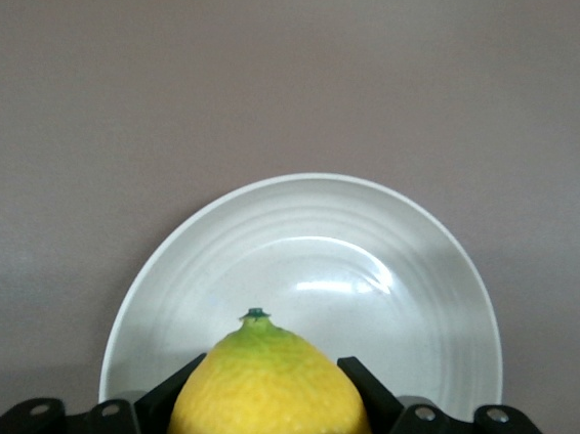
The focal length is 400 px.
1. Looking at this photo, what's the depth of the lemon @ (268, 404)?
3.9 in
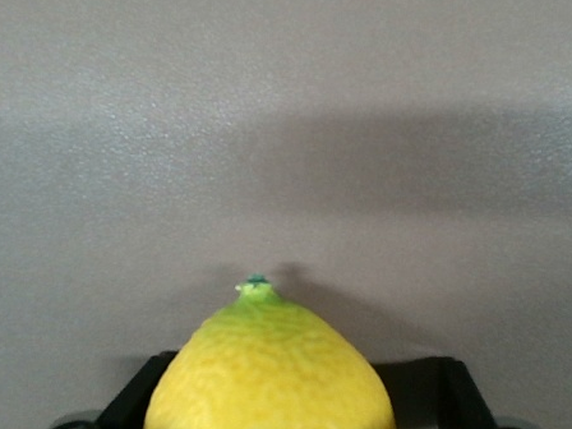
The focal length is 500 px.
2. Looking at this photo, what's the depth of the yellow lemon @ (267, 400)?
4.1 in
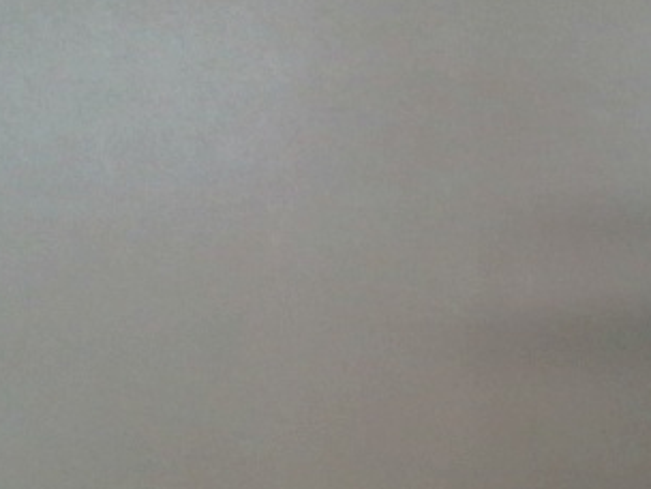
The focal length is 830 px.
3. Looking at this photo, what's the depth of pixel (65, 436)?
25.3 in
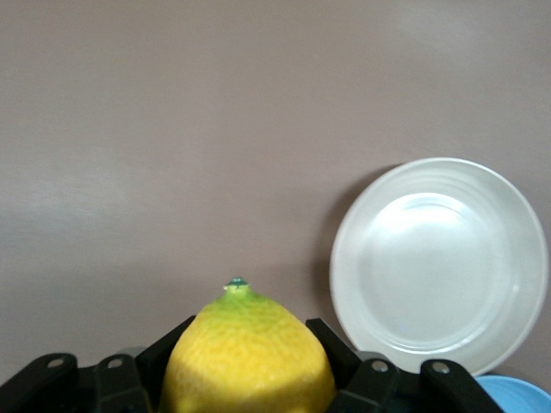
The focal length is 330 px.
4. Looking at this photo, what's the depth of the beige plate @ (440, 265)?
12.0 in
